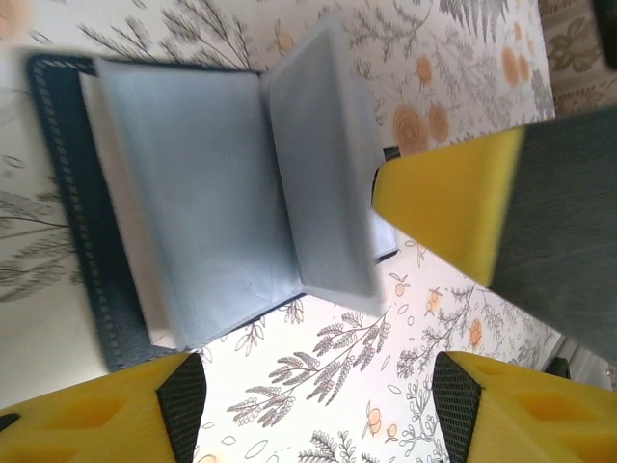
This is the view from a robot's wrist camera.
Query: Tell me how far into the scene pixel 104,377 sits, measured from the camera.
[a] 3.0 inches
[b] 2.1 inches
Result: a
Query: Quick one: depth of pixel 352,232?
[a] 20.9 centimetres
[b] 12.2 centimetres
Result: b
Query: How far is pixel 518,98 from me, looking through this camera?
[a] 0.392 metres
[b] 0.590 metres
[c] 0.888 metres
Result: a
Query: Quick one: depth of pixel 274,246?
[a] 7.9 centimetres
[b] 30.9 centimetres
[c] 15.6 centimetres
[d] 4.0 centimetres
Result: c
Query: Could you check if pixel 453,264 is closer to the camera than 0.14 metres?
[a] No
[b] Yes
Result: b
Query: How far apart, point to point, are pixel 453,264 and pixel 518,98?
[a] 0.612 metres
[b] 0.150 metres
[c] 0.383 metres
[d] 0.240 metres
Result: c
